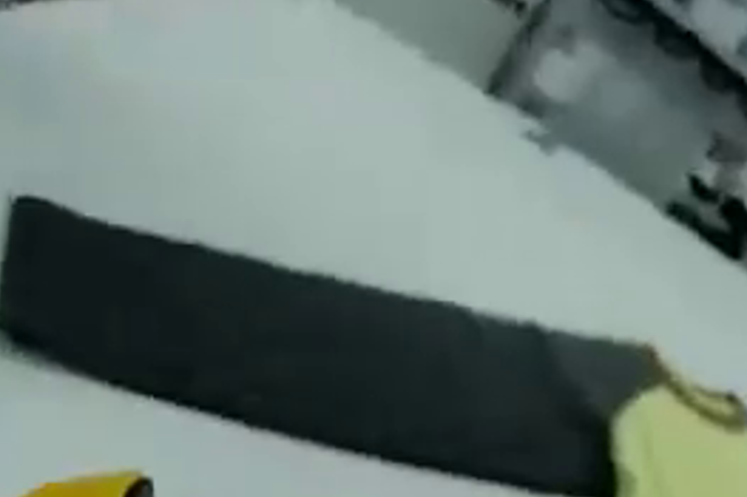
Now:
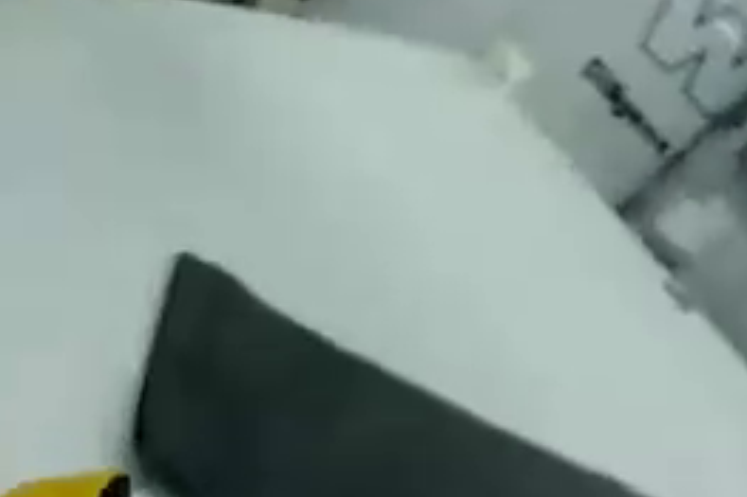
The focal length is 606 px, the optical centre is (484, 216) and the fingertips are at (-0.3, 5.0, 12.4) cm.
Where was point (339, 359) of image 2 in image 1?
[160, 244]
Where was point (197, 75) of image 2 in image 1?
[27, 69]
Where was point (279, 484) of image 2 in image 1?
[123, 340]
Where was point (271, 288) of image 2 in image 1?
[89, 204]
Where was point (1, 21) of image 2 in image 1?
out of view
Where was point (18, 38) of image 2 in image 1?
out of view
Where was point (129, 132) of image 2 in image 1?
out of view
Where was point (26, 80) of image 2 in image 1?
out of view
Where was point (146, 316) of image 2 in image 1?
out of view
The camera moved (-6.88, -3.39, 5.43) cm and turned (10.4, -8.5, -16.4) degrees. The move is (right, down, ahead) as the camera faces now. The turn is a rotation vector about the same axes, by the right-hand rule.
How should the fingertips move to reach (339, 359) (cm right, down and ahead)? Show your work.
Match in image 1: (160, 244)
Lens distortion: too large to triangulate
Depth by eye ~ 21.8 cm
Right of the camera ~ -5.4 cm
Down from the camera ~ 5.4 cm
From the fingertips = (right, down, depth) - fingertips = (-5.4, 5.4, 21.8) - (-0.3, 5.0, 12.4) = (-5.1, 0.4, 9.4) cm
Would the fingertips close on that exact spot? no
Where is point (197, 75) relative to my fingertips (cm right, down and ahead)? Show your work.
Match in image 1: (27, 69)
Lens distortion: too large to triangulate
Depth by eye ~ 28.2 cm
Right of the camera ~ -14.8 cm
Down from the camera ~ -7.3 cm
From the fingertips = (right, down, depth) - fingertips = (-14.8, -7.3, 28.2) - (-0.3, 5.0, 12.4) = (-14.5, -12.3, 15.8) cm
Would the fingertips close on that exact spot? no
